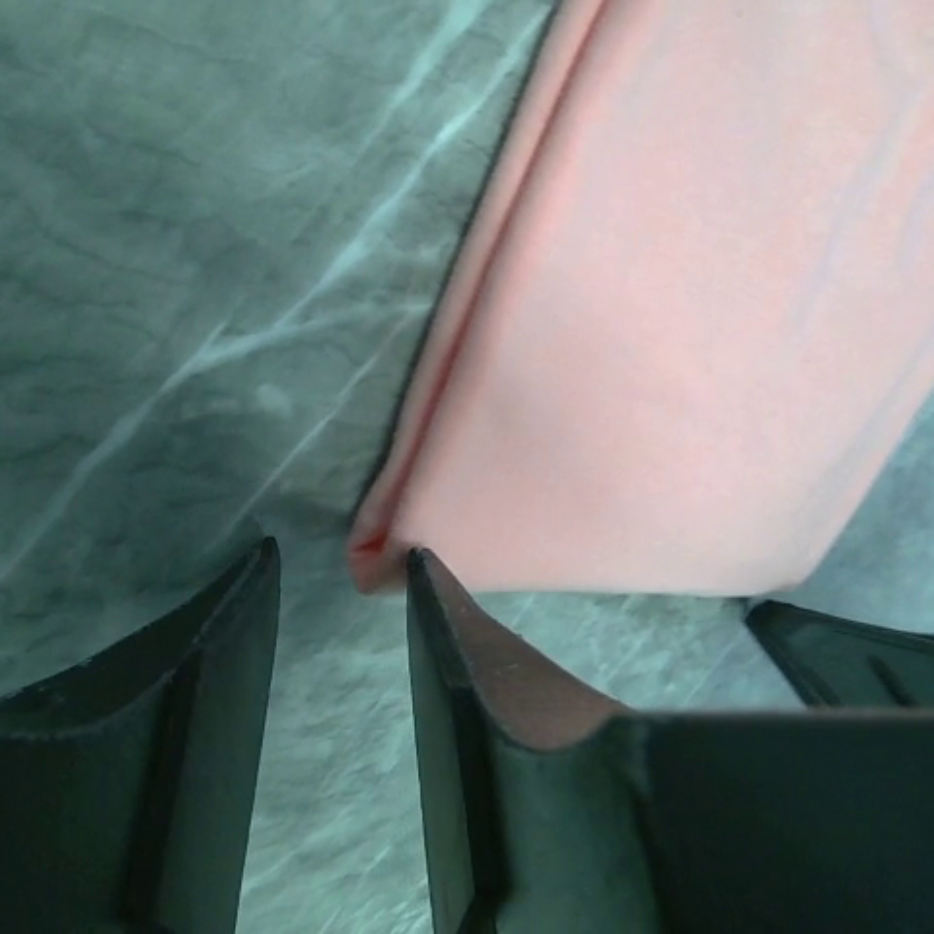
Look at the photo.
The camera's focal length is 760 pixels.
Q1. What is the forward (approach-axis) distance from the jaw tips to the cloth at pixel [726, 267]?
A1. 7.1 centimeters

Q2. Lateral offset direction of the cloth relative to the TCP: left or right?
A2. Right

